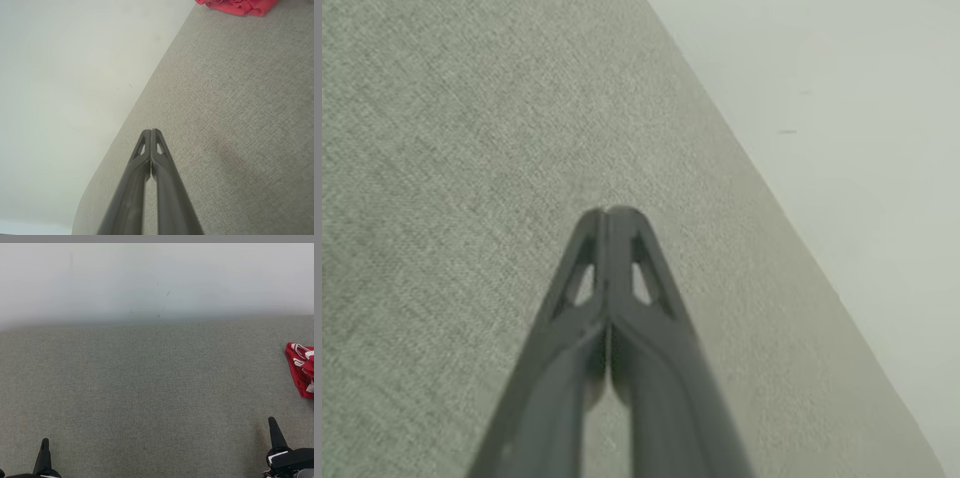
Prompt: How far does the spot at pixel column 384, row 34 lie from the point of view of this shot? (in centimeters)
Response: approx. 20.0 centimeters

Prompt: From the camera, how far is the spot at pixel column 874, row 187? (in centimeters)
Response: approx. 67.3 centimeters

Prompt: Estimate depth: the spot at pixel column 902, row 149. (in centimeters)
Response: approx. 64.6 centimeters

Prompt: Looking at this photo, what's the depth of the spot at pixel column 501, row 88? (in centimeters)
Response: approx. 24.7 centimeters

